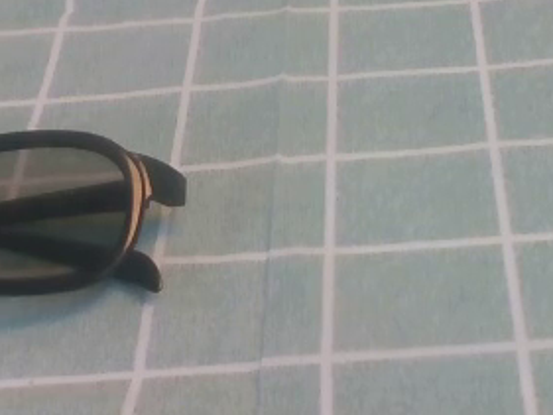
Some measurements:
Estimate the distance from the camera to pixel (437, 179). Report lengths in cm. Answer in a sentence. Answer: Pixel (437, 179) sits about 33.4 centimetres away.
is the camera less than 25 centimetres away from pixel (394, 185)
(Y/N) Answer: N.
How far back from the lens is pixel (233, 91)? Report lengths in cm. Tell me briefly. Answer: 38.0 centimetres, roughly.
